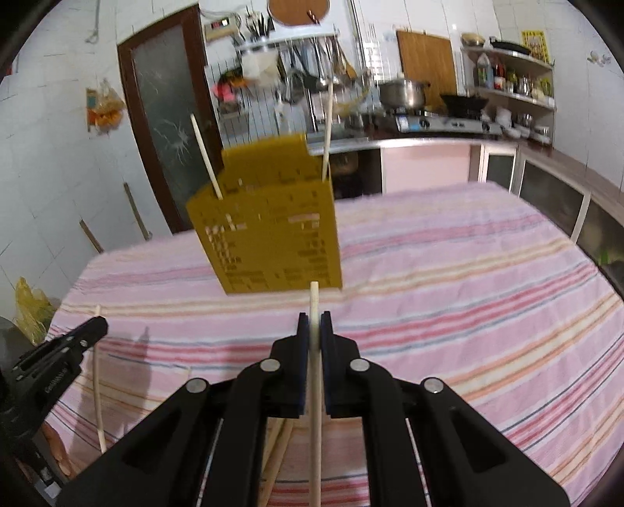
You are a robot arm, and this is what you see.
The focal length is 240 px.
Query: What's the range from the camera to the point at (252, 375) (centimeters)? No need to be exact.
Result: The range from the camera to the point at (252, 375) is 7 cm.
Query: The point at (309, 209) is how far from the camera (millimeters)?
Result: The point at (309, 209) appears at a camera distance of 220 mm.
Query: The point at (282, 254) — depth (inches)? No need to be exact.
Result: The point at (282, 254) is at a depth of 10 in.
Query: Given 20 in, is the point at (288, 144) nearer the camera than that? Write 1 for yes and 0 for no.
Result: 1
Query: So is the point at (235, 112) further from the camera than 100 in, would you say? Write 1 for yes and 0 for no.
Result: 0
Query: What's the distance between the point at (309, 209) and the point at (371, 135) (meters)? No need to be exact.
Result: A straight line from the point at (309, 209) to the point at (371, 135) would be 0.97 m long.
